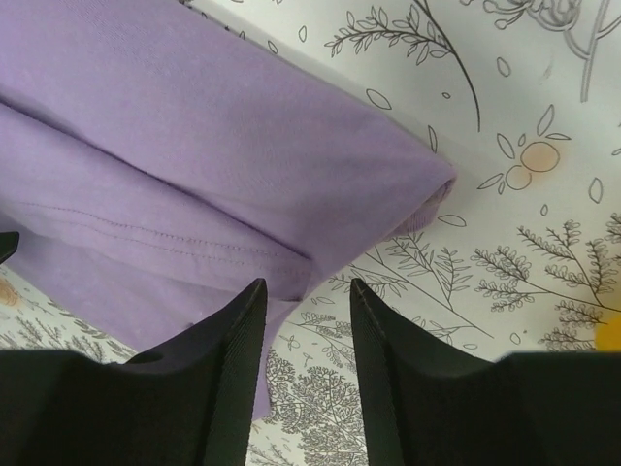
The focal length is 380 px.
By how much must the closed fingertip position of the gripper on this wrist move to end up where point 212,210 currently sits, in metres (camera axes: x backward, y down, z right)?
(-0.013, -0.031, -0.040)

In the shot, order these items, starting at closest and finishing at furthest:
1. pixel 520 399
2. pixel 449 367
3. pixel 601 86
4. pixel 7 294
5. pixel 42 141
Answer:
pixel 520 399 < pixel 449 367 < pixel 601 86 < pixel 42 141 < pixel 7 294

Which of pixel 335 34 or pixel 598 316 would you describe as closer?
pixel 335 34

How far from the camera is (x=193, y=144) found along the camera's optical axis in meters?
0.150

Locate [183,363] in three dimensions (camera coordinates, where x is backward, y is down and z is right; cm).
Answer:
(-6.9, 2.3, -2.3)

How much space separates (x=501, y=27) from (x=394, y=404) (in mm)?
122

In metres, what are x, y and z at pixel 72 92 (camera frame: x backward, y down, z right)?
(-0.153, -0.059, -0.097)

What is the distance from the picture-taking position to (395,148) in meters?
0.134

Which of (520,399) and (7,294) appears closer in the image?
(520,399)

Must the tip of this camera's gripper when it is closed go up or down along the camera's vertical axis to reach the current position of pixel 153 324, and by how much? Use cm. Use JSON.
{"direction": "down", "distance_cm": 3.5}

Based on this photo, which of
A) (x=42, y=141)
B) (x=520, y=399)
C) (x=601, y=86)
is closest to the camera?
(x=520, y=399)

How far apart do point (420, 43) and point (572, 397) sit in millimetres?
129

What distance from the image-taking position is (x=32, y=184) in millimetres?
169

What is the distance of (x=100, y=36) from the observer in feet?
0.456

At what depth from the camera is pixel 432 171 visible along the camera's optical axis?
0.130 metres

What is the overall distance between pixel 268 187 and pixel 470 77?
0.083 metres

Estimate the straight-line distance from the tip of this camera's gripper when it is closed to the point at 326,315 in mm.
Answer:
59

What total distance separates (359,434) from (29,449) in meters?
0.248

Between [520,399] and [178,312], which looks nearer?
[520,399]

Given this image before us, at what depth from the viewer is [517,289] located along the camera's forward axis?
6.55 inches

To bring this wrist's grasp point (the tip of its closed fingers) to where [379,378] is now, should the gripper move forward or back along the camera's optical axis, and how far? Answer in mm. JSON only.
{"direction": "back", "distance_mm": 68}

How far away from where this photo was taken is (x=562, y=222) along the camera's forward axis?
147 mm

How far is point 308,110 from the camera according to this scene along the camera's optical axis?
0.453 ft

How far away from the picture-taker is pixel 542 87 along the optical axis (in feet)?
0.419

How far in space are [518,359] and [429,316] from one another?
160mm

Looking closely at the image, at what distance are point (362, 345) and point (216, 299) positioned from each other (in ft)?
0.276

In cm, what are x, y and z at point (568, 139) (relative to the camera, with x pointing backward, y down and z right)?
(-13.3, -3.5, 9.1)
